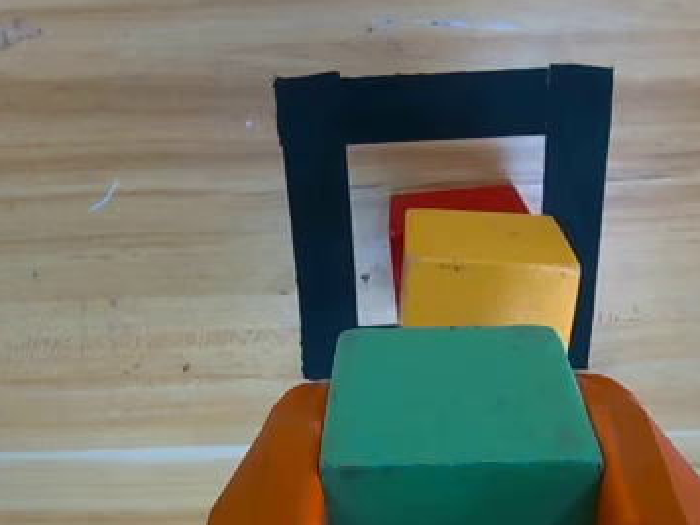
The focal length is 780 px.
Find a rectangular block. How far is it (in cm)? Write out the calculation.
Position in the image: (463, 466)
Edge pixels: (321, 469), (600, 466)
Size in pixels = √((600 − 321)² + (469 − 466)²) = 279 px
Real size ≈ 4.0 cm
Distance from the camera = focal length × real size / size in pixels = 780 × 4.0 / 279 = 11.2 cm
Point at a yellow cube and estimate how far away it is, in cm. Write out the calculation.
Position in the image: (478, 268)
Edge pixels: (403, 267), (579, 283)
Size in pixels = √((579 − 403)² + (283 − 267)²) = 177 px
Real size ≈ 4.1 cm
Distance from the camera = focal length × real size / size in pixels = 780 × 4.1 / 177 = 18.1 cm
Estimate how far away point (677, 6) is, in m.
0.225
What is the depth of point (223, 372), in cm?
27.7
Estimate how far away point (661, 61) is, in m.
0.232
